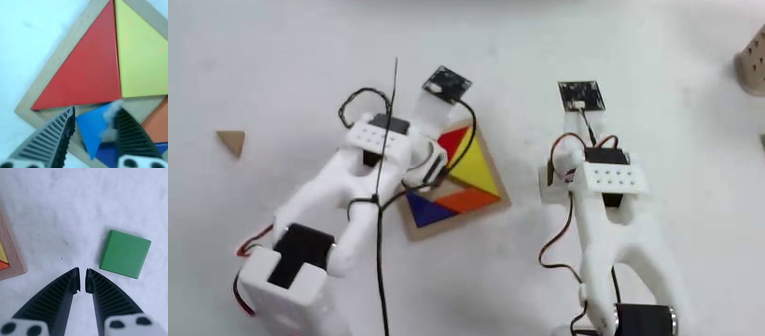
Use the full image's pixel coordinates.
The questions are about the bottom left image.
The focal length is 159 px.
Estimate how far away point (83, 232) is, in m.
0.142
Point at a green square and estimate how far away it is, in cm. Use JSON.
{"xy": [125, 253], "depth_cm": 13.8}
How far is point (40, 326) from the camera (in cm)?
7.7
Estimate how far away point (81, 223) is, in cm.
14.1
